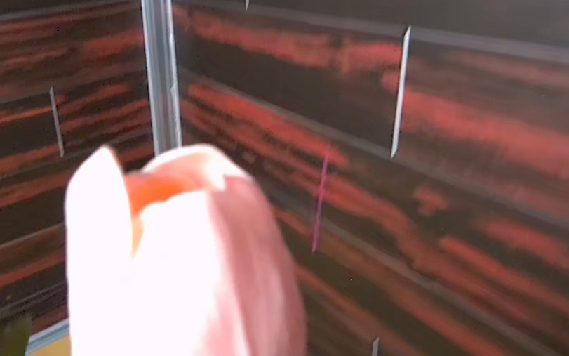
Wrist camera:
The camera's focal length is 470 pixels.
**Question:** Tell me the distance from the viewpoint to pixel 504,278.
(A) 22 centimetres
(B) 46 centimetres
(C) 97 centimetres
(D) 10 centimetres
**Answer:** (B)

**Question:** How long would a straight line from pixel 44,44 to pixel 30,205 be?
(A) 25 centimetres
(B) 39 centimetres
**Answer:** (A)

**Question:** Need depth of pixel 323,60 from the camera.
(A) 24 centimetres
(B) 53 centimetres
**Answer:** (B)

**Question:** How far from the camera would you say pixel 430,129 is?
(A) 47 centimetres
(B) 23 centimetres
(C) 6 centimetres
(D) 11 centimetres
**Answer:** (A)

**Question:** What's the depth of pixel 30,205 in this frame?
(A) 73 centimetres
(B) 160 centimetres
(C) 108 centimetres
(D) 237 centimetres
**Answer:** (A)

